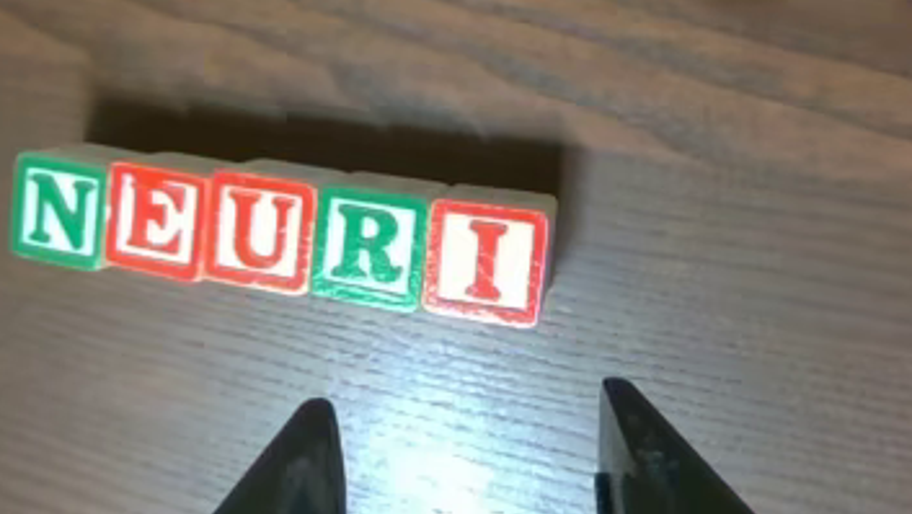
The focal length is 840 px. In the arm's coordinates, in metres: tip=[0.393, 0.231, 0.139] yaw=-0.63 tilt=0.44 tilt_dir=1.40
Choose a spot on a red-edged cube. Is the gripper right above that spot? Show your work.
Red-edged cube: at (489, 223)
Going straight down, the gripper lands at: (541, 279)
Error right in the image ~ -0.013 m
Error up in the image ~ 0.014 m
Image right, in the arm's axes = (cos(yaw), sin(yaw)) = (cos(-0.63), sin(-0.63)) = (0.808, -0.589)
Image up, in the arm's axes = (-sin(yaw), cos(yaw)) = (0.589, 0.808)
Move = error right * image right + error up * image up = -0.013 * (0.808, -0.589) + 0.014 * (0.589, 0.808) = (-0.002, 0.019) m
Goal = tip + move = (0.393, 0.231) + (-0.002, 0.019) = (0.391, 0.250) m
Length of the move = sqrt((-0.002)**2 + 0.019**2) = 0.019 m
Lined up (within 0.02 m)? 0.019 < 0.02, so yes
